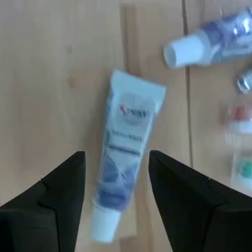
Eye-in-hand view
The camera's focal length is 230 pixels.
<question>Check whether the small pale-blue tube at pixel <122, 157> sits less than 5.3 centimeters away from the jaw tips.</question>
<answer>yes</answer>
